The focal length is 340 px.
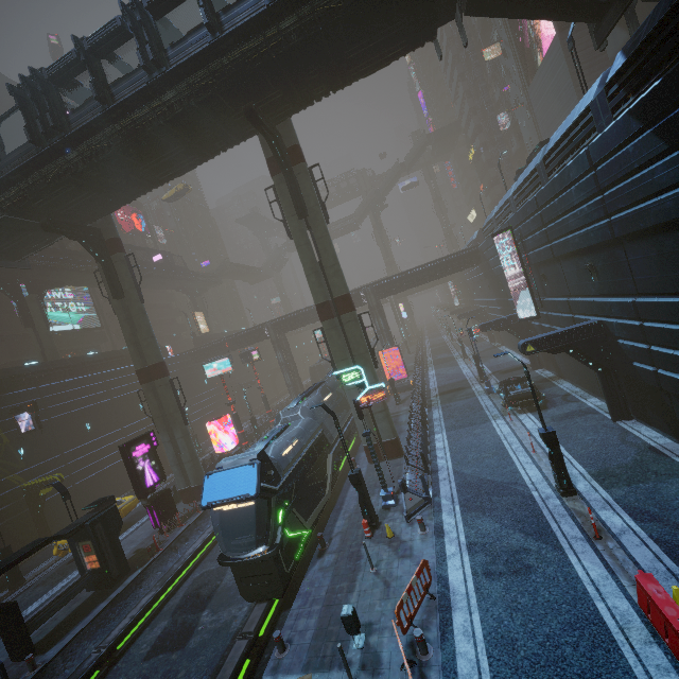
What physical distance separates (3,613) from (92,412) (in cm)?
2211

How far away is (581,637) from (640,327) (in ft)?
35.5

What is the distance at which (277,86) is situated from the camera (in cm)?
1602

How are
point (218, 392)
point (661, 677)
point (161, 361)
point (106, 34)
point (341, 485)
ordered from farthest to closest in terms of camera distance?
point (218, 392) > point (161, 361) > point (341, 485) > point (106, 34) > point (661, 677)

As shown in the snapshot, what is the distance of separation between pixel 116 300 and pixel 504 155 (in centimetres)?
5538

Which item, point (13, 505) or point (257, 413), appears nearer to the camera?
point (13, 505)

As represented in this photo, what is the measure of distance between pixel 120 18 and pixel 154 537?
81.9 feet

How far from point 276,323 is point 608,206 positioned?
117 ft

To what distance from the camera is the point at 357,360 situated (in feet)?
65.8

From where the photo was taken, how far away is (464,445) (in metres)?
19.0

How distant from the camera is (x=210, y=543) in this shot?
63.9 feet

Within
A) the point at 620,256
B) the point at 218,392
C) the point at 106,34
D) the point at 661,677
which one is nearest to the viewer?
the point at 661,677

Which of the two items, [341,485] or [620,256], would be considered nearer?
[620,256]

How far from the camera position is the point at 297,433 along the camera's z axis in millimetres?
20203

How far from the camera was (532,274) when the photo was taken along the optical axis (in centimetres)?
2267

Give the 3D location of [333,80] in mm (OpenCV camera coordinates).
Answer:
(-290, -12870, 16844)

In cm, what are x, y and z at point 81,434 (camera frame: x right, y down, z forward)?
(-2345, 862, 3081)

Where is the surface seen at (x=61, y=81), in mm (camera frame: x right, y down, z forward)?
(-13074, -12127, 15938)

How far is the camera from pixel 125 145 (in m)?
16.5

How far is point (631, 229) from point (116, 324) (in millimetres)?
61811

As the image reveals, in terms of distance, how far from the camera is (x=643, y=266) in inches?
474

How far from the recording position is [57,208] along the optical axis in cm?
1956

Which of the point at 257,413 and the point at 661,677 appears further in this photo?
the point at 257,413
